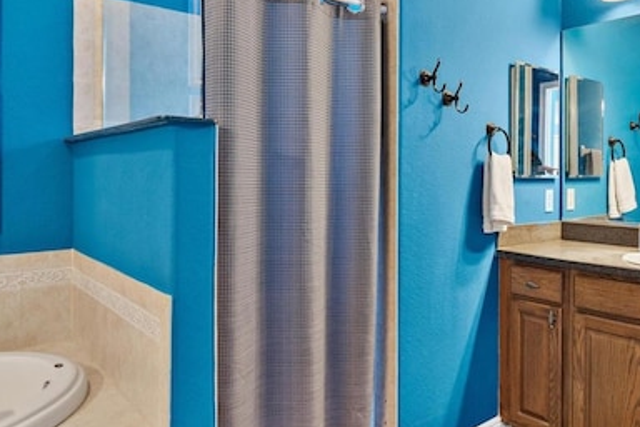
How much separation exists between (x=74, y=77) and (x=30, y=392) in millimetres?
1219

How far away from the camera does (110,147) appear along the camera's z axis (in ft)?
5.95

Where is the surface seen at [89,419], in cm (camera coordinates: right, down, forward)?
(-66, 59, 162)

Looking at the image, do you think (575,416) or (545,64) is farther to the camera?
(545,64)

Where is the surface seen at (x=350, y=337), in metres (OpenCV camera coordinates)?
(0.12, 0.46, 1.96)

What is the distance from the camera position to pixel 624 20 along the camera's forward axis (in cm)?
238

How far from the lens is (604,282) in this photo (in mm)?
1967

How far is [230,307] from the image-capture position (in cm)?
164

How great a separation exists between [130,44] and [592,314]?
215cm

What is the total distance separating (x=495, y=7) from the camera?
2.30 metres

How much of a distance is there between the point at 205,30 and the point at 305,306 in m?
0.94

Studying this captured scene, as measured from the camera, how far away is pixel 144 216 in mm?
1573

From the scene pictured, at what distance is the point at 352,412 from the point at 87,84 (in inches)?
67.6

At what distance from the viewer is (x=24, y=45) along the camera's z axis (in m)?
2.13

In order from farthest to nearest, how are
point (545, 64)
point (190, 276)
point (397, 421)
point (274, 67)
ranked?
point (545, 64) → point (397, 421) → point (274, 67) → point (190, 276)

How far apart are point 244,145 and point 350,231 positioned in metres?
0.54

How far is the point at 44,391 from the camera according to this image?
67.9 inches

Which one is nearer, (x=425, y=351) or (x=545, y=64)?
(x=425, y=351)

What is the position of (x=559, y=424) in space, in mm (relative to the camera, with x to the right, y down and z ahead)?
(1028, 901, 2180)

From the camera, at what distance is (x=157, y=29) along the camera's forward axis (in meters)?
1.97

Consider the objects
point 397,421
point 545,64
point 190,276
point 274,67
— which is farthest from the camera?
point 545,64

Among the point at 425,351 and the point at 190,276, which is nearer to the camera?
the point at 190,276

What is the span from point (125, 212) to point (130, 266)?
0.55ft
